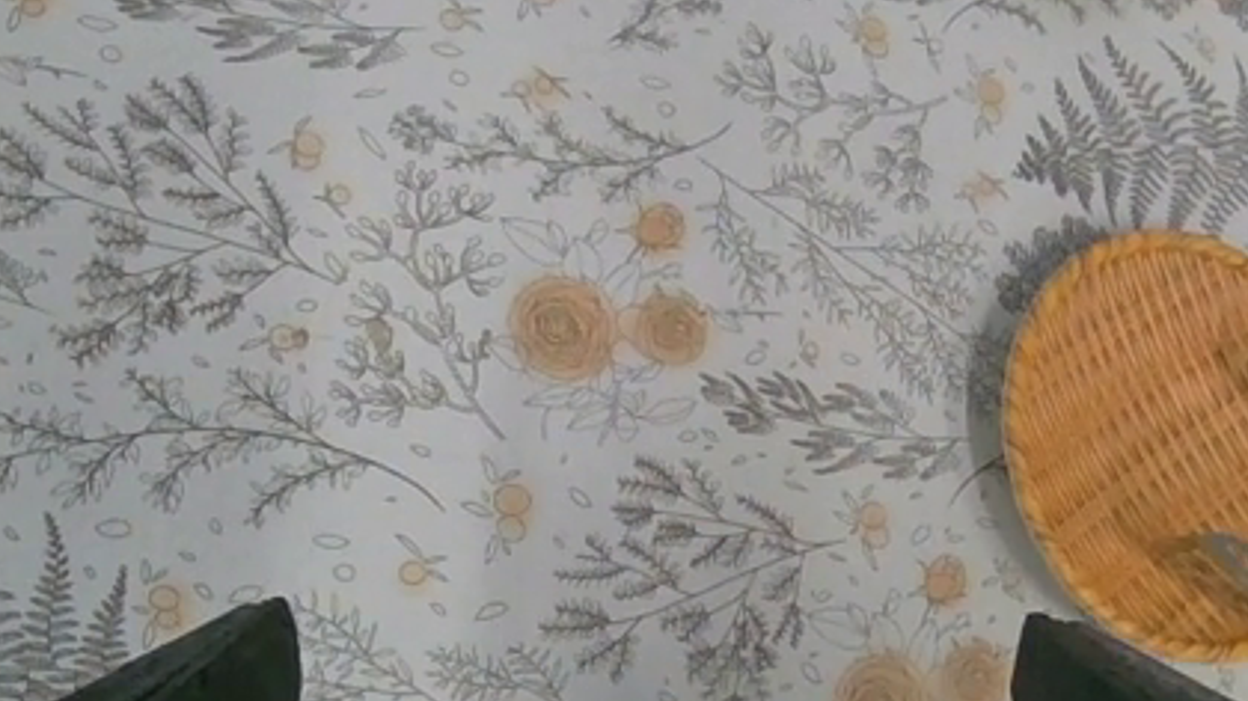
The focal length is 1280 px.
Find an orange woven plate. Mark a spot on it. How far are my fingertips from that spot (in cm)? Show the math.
Where the fingertips would meet: at (653, 647), depth ≈ 14.9 cm
Orange woven plate: at (1151, 458), depth ≈ 52.5 cm
Ahead = object depth - fingertip depth = 52.5 - 14.9 = 37.6 cm
Right of the fingertips ≈ 19.9 cm
Down from the fingertips ≈ -3.0 cm
Distance = √(ahead² + right² + down²) = √(37.6² + 19.9² + (-3.0)²) = 42.6 cm
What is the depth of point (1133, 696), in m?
0.113
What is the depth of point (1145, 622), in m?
0.498
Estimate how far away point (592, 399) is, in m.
0.460
